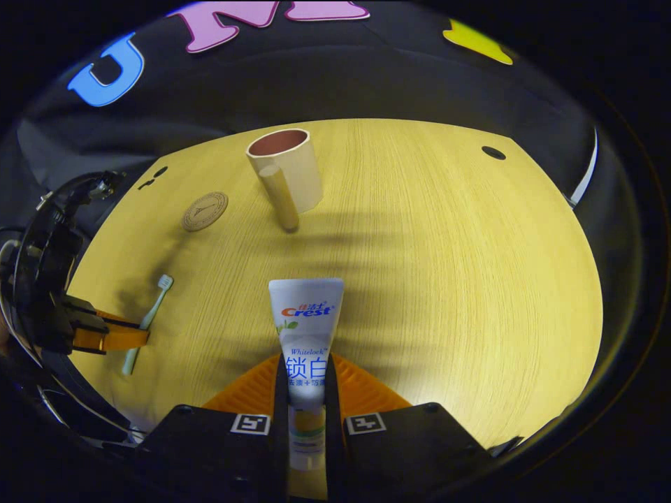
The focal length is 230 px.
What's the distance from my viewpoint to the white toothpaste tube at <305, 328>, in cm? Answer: 13.3 cm
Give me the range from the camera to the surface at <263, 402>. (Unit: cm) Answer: 7.6 cm
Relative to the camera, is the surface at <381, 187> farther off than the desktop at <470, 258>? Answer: Yes
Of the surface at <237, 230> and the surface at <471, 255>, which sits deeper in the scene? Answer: The surface at <237, 230>
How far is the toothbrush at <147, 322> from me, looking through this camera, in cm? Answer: 21.2 cm
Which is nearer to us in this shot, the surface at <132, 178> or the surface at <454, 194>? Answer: The surface at <454, 194>
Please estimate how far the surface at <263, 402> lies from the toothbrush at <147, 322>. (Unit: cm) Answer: 26.5 cm
